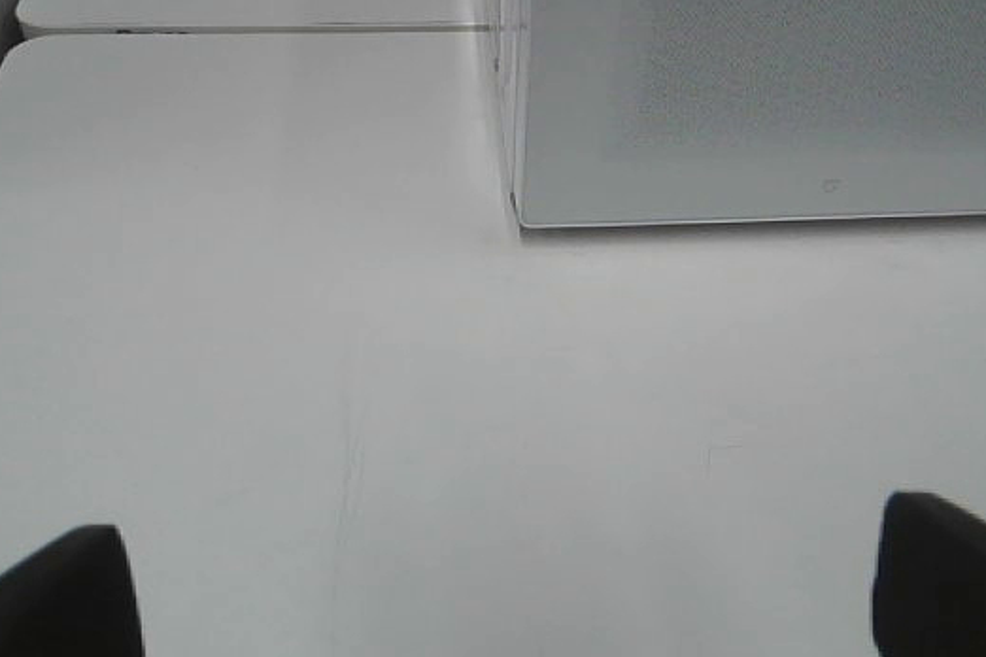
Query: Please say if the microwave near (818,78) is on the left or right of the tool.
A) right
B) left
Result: A)
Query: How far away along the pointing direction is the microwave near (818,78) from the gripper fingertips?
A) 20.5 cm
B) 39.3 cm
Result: B)
